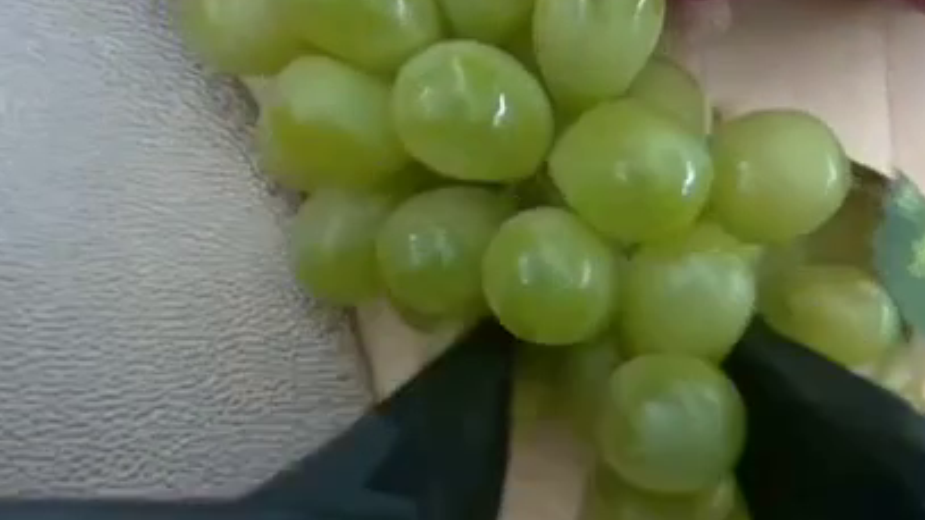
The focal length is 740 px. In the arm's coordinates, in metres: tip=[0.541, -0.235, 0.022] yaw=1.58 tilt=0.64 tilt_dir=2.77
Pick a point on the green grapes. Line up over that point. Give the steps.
Green grapes: pixel (562, 175)
Spot straight below the gripper: (605, 366)
Gap right in the image ≈ -0.012 m
Gap up in the image ≈ 0.023 m
Image right, in the arm's axes = (cos(yaw), sin(yaw)) = (cos(1.58), sin(1.58)) = (-0.009, 1.000)
Image up, in the arm's axes = (-sin(yaw), cos(yaw)) = (-1.000, -0.009)
Move = gap right × image right + gap up × image up = -0.012 × (-0.009, 1.000) + 0.023 × (-1.000, -0.009) = (-0.023, -0.012) m
Target = tip + move = (0.541, -0.235) + (-0.023, -0.012) = (0.518, -0.247) m
Distance to move = √((-0.023)² + (-0.012)²) = 0.026 m
Lined up to begin with (within 0.02 m)? 0.026 ≥ 0.02, so no
